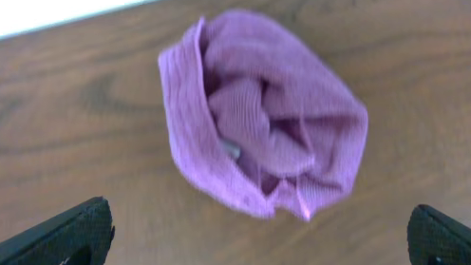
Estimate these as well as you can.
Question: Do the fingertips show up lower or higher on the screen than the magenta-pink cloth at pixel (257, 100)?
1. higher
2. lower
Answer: 2.

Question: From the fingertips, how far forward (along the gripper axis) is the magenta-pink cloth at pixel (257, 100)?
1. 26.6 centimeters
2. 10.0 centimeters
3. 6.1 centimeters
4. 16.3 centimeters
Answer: 2.

